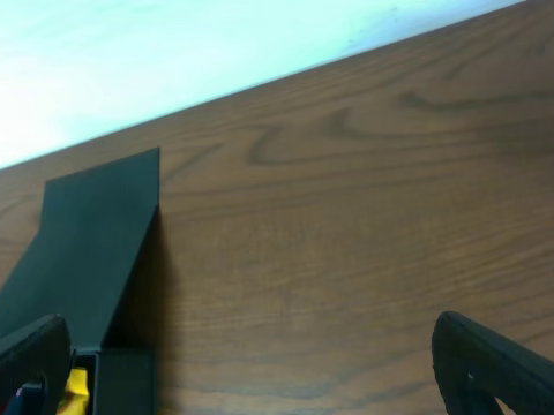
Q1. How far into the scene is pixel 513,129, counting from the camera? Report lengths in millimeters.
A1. About 342 mm.

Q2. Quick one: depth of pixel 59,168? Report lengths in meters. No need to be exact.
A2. About 0.52 m.

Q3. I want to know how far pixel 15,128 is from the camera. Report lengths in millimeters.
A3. Estimated at 517 mm.

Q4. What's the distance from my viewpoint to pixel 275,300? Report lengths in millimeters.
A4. About 362 mm.

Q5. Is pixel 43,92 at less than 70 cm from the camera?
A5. Yep.

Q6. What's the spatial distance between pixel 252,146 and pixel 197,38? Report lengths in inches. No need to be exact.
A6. 5 in or so.

